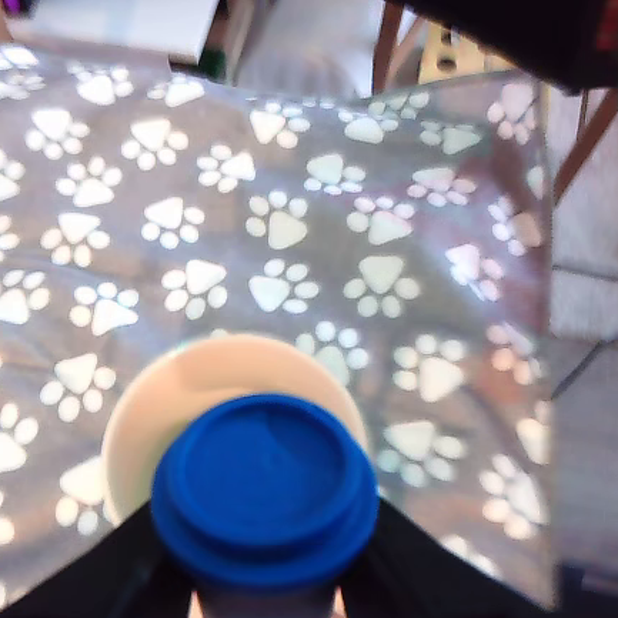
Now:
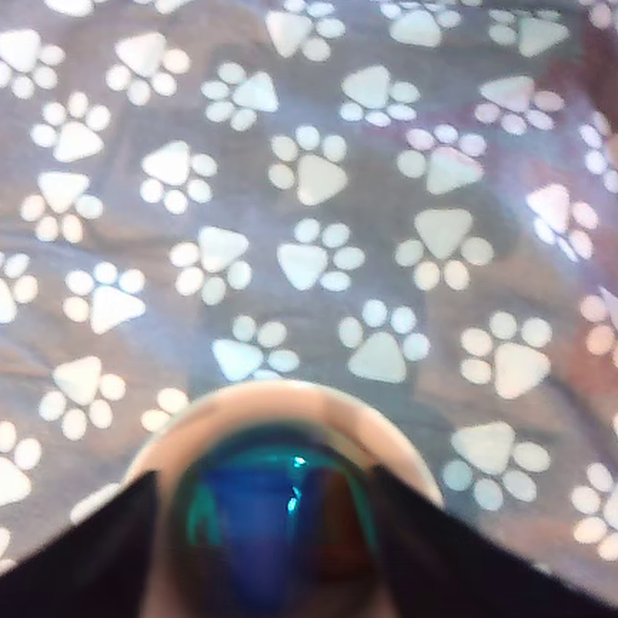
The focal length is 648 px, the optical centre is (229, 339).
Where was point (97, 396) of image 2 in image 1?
[91, 385]
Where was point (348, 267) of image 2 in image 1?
[306, 296]
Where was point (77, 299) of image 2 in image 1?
[82, 307]
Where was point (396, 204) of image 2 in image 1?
[344, 251]
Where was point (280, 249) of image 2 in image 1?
[252, 279]
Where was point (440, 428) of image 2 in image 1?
[375, 424]
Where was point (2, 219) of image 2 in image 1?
[25, 245]
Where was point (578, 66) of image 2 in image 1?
[488, 163]
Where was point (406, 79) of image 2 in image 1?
[355, 164]
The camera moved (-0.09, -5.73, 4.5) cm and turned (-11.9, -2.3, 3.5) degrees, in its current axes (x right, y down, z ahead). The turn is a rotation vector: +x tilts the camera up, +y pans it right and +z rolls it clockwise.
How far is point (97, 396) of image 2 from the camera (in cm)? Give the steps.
Match in image 1: (91, 385)
Lens distortion: small
Without the rotation = (91, 385) rotated by (11.9, 2.3, -3.5) degrees = (116, 258)
Shift in y = 258 − 396 = -138 px
Pixels from centre = 258 − 339 = -81 px
Depth = (focal length × move down − pixels from centre × move ahead) / shift = (648 × (-5.73) − (-81) × 4.5) / (-138) = (-3713.04 − (-364.5)) / (-138) = -3348.54 / (-138) = 24.3 cm
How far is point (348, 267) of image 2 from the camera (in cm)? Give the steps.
Match in image 1: (306, 296)
Lens distortion: small
Without the rotation = (306, 296) rotated by (11.9, 2.3, -3.5) degrees = (329, 151)
Shift in y = 151 − 267 = -116 px
Pixels from centre = 151 − 339 = -188 px
Depth = (focal length × move down − pixels from centre × move ahead) / shift = (648 × (-5.73) − (-188) × 4.5) / (-116) = (-3713.04 − (-846)) / (-116) = -2867.04 / (-116) = 24.7 cm
